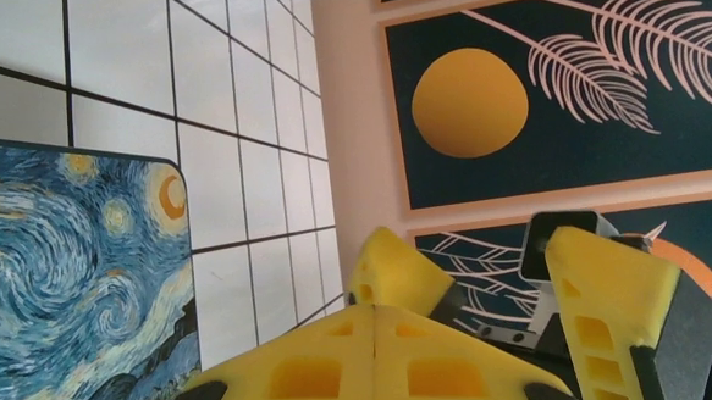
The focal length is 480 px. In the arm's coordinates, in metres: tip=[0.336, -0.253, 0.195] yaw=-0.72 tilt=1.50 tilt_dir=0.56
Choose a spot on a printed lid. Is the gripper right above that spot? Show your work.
Printed lid: at (77, 284)
Going straight down, the gripper lands: left of the picture
Offset right in the picture ≈ 0.026 m
Offset up in the picture ≈ 0.040 m
Picture right, in the arm's axes = (cos(yaw), sin(yaw)) = (cos(-0.72), sin(-0.72)) = (0.752, -0.659)
Picture up, in the arm's axes = (-sin(yaw), cos(yaw)) = (0.659, 0.752)
Move = offset right × picture right + offset up × picture up = 0.026 × (0.752, -0.659) + 0.040 × (0.659, 0.752) = (0.046, 0.013) m
New position = tip + move = (0.336, -0.253) + (0.046, 0.013) = (0.382, -0.240) m
Length of the move = √(0.046² + 0.013²) = 0.048 m
Lined up (within 0.02 m)? 0.048 ≥ 0.02, so no
